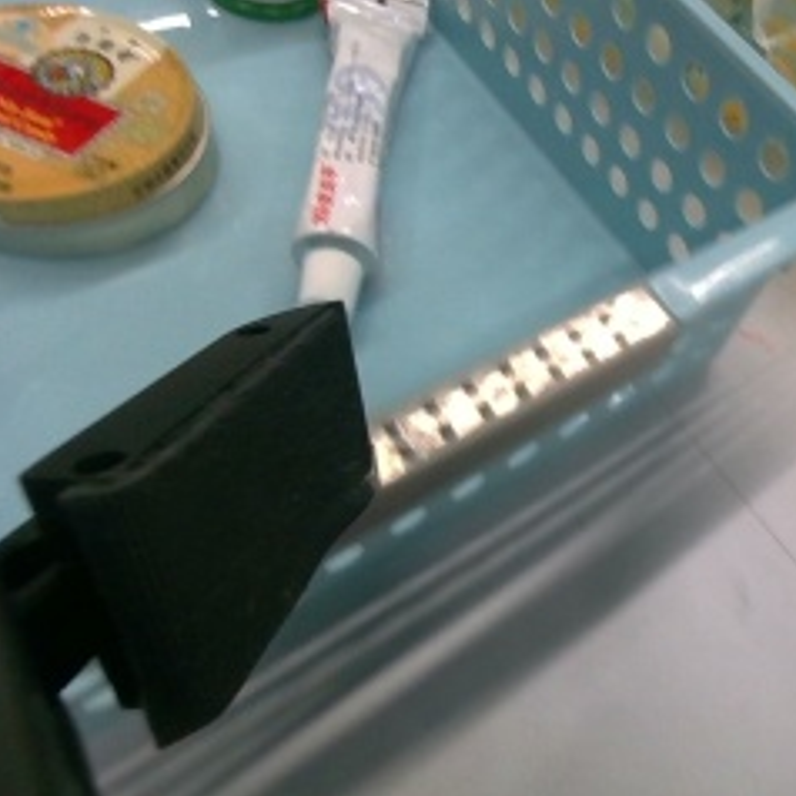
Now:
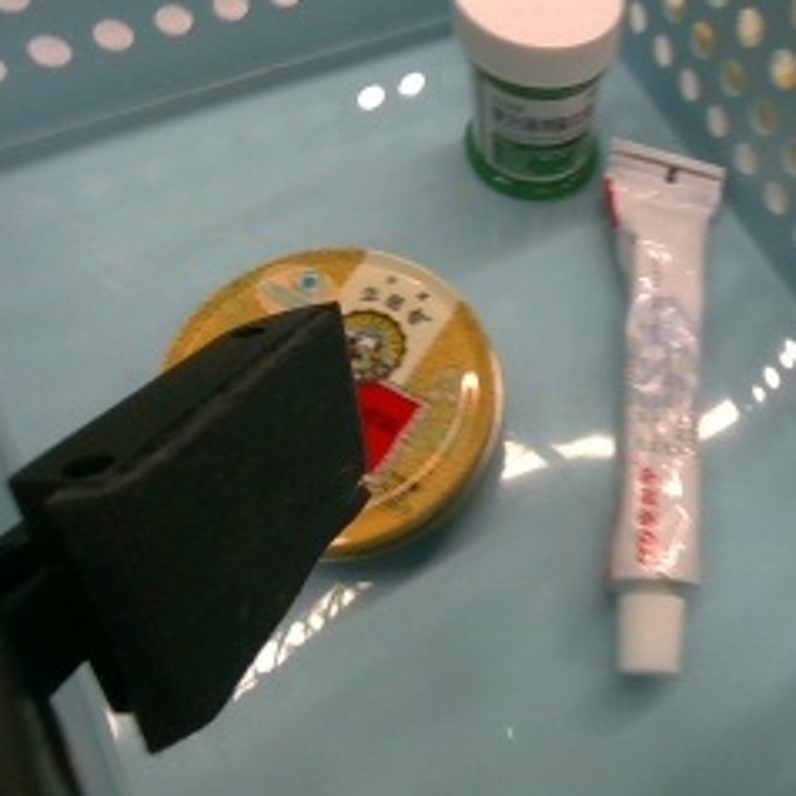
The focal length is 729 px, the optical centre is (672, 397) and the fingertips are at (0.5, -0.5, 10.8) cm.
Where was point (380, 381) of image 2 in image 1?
[89, 97]
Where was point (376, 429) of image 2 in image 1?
[79, 127]
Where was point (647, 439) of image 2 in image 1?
[331, 150]
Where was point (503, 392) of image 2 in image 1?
[209, 123]
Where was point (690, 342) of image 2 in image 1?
[379, 95]
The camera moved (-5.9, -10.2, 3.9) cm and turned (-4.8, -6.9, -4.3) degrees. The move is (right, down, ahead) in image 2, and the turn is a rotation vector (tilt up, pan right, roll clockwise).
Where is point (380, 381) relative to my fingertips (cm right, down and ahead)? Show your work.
In image 1: (89, 97)
Lens distortion: small
With the camera's turn undone = (89, 97) rotated by (4.8, 6.9, 4.3) degrees = (226, 13)
Shift in y = 13 - 381 = -368 px
Pixels from centre = 13 - 397 = -384 px
Depth = (focal length × move down - pixels from centre × move ahead) / shift = (729 × (-10.2) - (-384) × 3.9) / (-368) = (-7435.8 - (-1497.6)) / (-368) = -5938.2 / (-368) = 16.1 cm
Right of the camera = (x - centre x) × depth / focal length = (380 - 672) × 16.1 / 729 = -6.4 cm
Down from the camera = (y - centre y) × depth / focal length = (381 - 397) × 16.1 / 729 = -0.4 cm
From the fingertips = (right, down, depth) - fingertips = (-6.4, -0.4, 16.1) - (0.5, -0.5, 10.8) = (-6.9, 0.1, 5.3) cm
Would the fingertips close on that exact spot? no
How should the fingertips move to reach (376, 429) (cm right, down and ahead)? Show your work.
In image 1: (79, 127)
Lens distortion: small
With the camera's turn undone = (79, 127) rotated by (4.8, 6.9, 4.3) degrees = (217, 42)
Shift in y = 42 - 429 = -387 px
Pixels from centre = 42 - 397 = -355 px
Depth = (focal length × move down - pixels from centre × move ahead) / shift = (729 × (-10.2) - (-355) × 3.9) / (-387) = (-7435.8 - (-1384.5)) / (-387) = -6051.3 / (-387) = 15.6 cm
Right of the camera = (x - centre x) × depth / focal length = (376 - 672) × 15.6 / 729 = -6.3 cm
Down from the camera = (y - centre y) × depth / focal length = (429 - 397) × 15.6 / 729 = 0.7 cm
From the fingertips = (right, down, depth) - fingertips = (-6.3, 0.7, 15.6) - (0.5, -0.5, 10.8) = (-6.8, 1.2, 4.8) cm
Would the fingertips close on that exact spot? no
